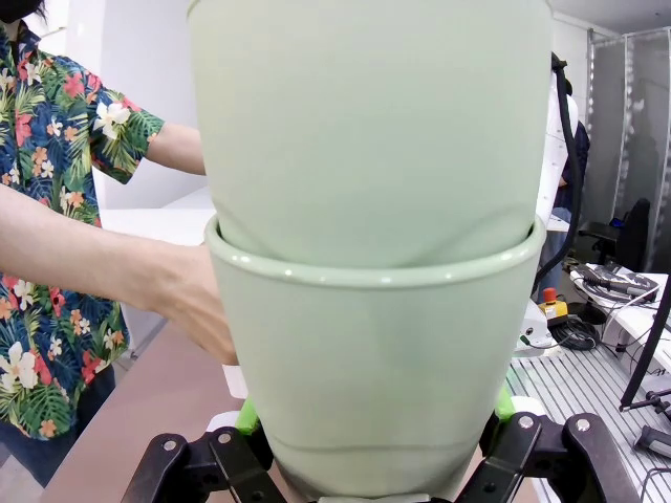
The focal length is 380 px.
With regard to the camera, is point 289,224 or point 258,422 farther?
point 258,422

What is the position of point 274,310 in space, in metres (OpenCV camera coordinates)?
(-0.012, 0.009, 0.069)

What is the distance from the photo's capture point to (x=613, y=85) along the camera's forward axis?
2897 mm

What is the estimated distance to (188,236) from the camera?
1.25 m

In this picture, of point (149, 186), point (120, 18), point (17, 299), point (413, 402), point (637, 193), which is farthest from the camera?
point (637, 193)

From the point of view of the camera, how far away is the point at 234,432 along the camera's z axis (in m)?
0.10

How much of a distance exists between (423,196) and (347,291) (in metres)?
0.02

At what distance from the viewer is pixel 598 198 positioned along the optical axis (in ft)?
11.33

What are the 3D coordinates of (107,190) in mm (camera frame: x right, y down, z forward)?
(-1202, -362, 1698)

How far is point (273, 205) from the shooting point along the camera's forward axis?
0.207ft

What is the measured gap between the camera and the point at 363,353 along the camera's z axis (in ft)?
0.22

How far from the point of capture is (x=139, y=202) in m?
2.04

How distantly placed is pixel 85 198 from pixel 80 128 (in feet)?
0.41

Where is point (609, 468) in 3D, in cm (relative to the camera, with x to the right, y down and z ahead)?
(6.5, 5.0, 6.4)

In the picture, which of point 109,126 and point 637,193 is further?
point 637,193

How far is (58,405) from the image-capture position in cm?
44.6

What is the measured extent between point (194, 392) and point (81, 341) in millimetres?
219

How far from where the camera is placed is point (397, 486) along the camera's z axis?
87 mm

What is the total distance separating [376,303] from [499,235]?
26 millimetres

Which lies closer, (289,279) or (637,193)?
(289,279)

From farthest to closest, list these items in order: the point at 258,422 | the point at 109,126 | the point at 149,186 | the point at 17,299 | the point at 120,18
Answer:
the point at 149,186, the point at 120,18, the point at 109,126, the point at 17,299, the point at 258,422

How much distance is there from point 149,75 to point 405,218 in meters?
2.51

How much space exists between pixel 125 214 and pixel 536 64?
1.74m
